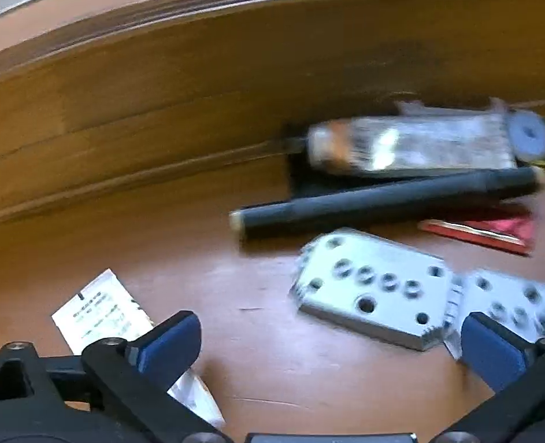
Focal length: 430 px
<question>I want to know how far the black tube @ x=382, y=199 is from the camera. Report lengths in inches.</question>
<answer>It's about 7.5 inches away.</answer>
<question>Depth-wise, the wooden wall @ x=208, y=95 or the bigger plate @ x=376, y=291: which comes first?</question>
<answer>The bigger plate sits closer.</answer>
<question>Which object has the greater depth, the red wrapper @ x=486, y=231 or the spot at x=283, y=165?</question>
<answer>The farther one is the spot at x=283, y=165.</answer>
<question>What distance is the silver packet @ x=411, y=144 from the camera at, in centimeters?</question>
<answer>It's about 20.7 centimeters away.</answer>
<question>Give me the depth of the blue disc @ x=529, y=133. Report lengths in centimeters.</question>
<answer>Close to 21.8 centimeters.</answer>
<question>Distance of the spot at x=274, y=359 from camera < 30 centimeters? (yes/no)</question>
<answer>Yes.</answer>
